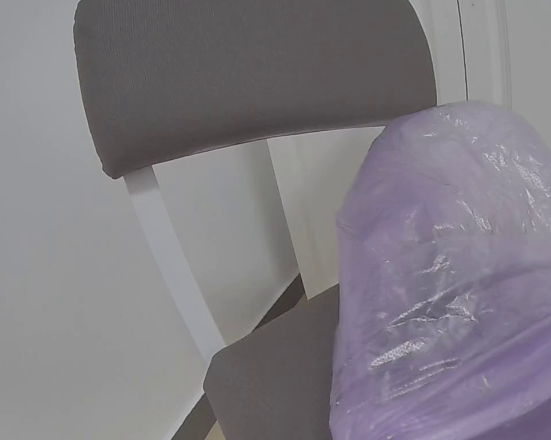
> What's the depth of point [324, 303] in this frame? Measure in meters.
~0.285 meters
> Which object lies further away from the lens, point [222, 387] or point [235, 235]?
point [235, 235]
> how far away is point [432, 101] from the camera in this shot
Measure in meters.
~0.365 meters
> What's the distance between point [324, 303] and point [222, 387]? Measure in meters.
~0.127 meters
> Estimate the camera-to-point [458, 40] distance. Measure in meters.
~0.419 meters
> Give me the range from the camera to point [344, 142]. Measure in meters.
~0.577 meters
